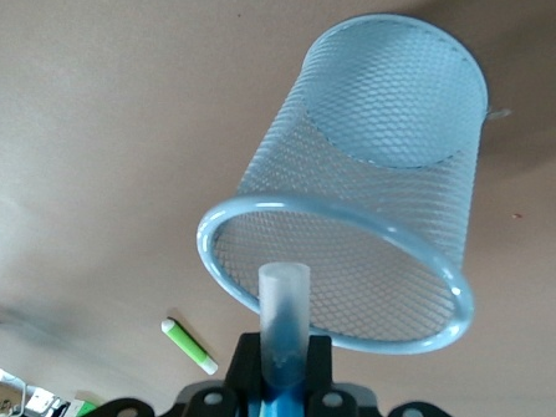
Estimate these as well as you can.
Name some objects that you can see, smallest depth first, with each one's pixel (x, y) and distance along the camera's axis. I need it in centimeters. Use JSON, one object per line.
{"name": "blue mesh pen holder", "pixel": [362, 177], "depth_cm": 13.2}
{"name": "green marker", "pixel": [171, 327], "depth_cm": 54.0}

